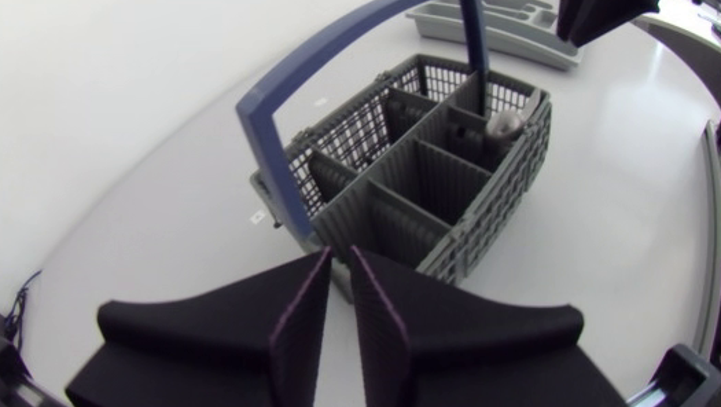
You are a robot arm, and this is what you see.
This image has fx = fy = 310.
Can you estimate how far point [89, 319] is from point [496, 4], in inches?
42.0 inches

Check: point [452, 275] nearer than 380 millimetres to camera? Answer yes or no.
yes

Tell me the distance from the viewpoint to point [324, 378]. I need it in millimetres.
236 millimetres

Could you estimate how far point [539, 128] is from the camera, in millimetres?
225 millimetres

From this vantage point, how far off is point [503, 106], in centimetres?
29.1 centimetres

